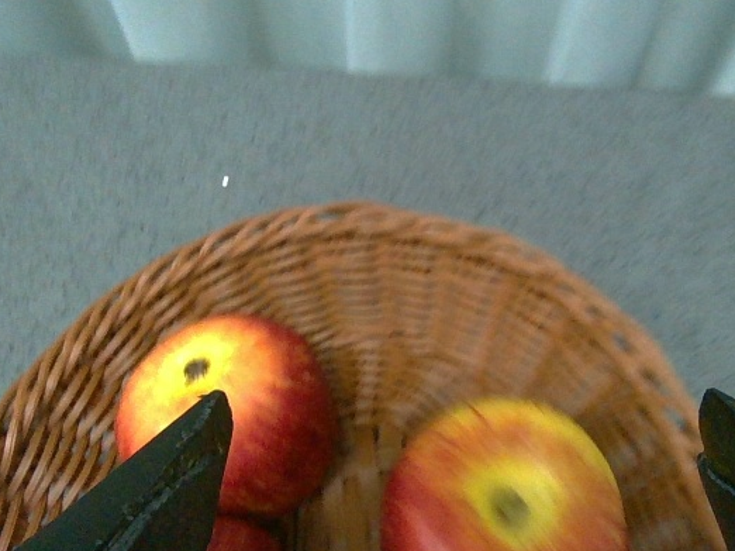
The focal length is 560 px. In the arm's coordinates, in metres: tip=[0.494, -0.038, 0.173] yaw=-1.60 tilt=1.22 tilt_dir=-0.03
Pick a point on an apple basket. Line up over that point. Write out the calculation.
Apple basket: at (425, 312)
Going straight down, the gripper lands at: (429, 519)
Error right in the picture ≈ 0.001 m
Error up in the picture ≈ 0.096 m
Picture right, in the arm's axes = (cos(yaw), sin(yaw)) = (cos(-1.60), sin(-1.60)) = (-0.029, -1.000)
Picture up, in the arm's axes = (-sin(yaw), cos(yaw)) = (1.000, -0.029)
Move = error right × picture right + error up × picture up = 0.001 × (-0.029, -1.000) + 0.096 × (1.000, -0.029) = (0.096, -0.004) m
New position = tip + move = (0.494, -0.038) + (0.096, -0.004) = (0.590, -0.042) m
Length of the move = √(0.096² + (-0.004)²) = 0.096 m
Lined up before the move (within 0.02 m)? 0.096 ≥ 0.02, so no
